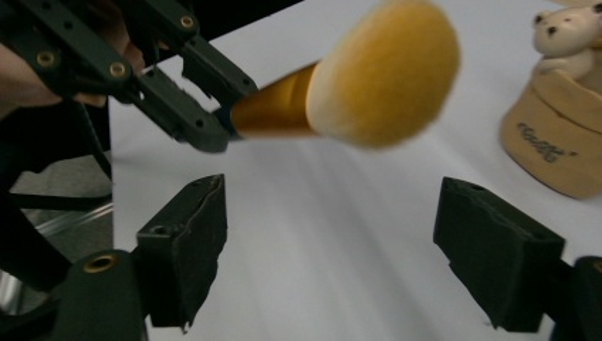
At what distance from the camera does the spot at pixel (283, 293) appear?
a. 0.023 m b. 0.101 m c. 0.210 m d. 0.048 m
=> c
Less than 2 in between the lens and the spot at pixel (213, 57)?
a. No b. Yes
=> a
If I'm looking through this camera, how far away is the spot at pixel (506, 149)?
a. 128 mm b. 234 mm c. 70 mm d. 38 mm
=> b
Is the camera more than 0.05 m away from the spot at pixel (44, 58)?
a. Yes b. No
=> a
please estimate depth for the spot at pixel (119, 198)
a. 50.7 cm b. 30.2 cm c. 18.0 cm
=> b
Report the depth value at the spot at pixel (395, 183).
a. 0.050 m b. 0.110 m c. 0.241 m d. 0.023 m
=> c
